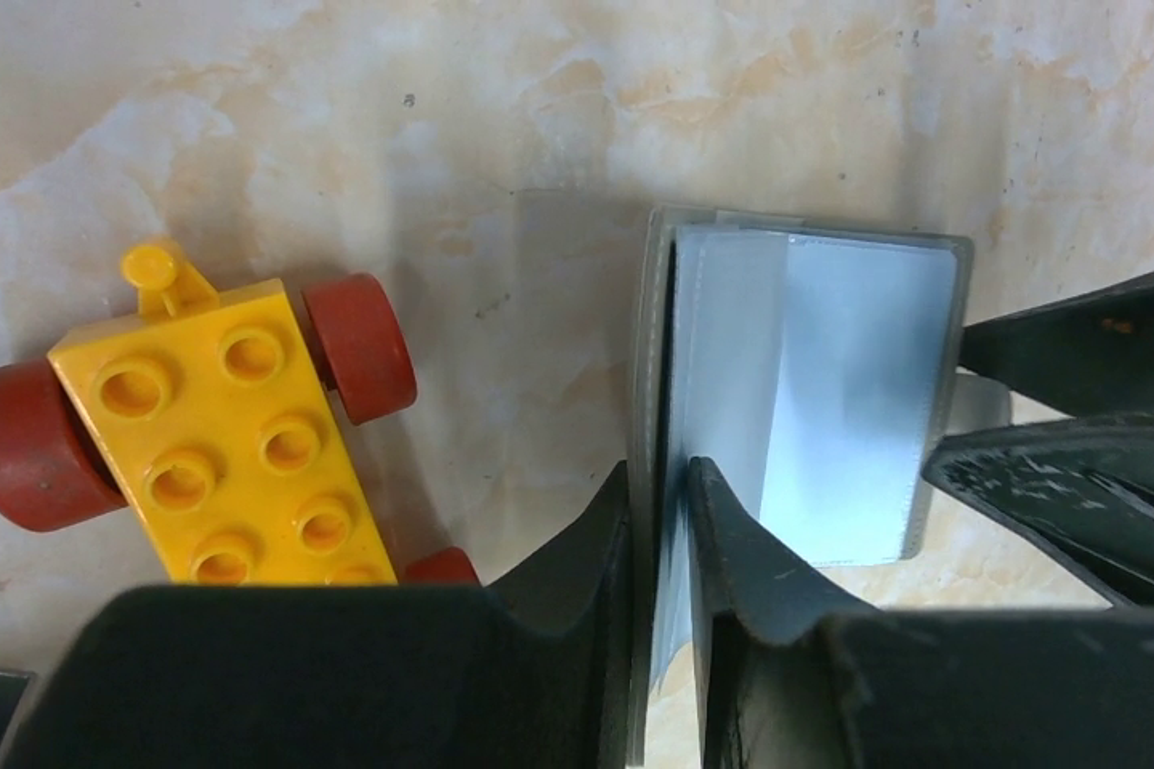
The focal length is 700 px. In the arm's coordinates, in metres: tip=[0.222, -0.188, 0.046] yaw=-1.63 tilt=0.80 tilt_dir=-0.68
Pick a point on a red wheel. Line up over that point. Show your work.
Red wheel: pixel (44, 479)
Spot straight below the gripper: (597, 431)
Gap right in the image ≈ -0.102 m
Gap up in the image ≈ 0.016 m (measured in the arm's xy plane; from this camera angle, the point appears below the landing spot)
Image right, in the arm's axes = (cos(yaw), sin(yaw)) = (cos(-1.63), sin(-1.63)) = (-0.059, -0.998)
Image up, in the arm's axes = (-sin(yaw), cos(yaw)) = (0.998, -0.059)
Move = gap right * image right + gap up * image up = -0.102 * (-0.059, -0.998) + 0.016 * (0.998, -0.059) = (0.022, 0.101) m
New position = tip + move = (0.222, -0.188) + (0.022, 0.101) = (0.244, -0.087) m
Distance to move = sqrt(0.022^2 + 0.101^2) = 0.103 m
Already lined up (within 0.02 m)? 0.103 >= 0.02, so no
